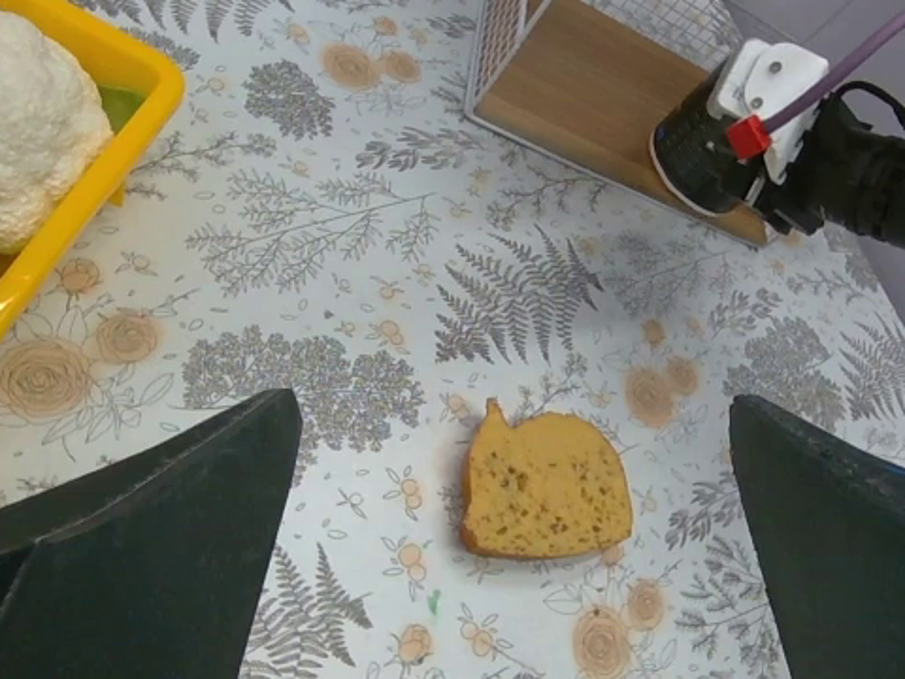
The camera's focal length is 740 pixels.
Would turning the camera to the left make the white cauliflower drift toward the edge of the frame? No
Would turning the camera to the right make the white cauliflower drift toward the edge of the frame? Yes
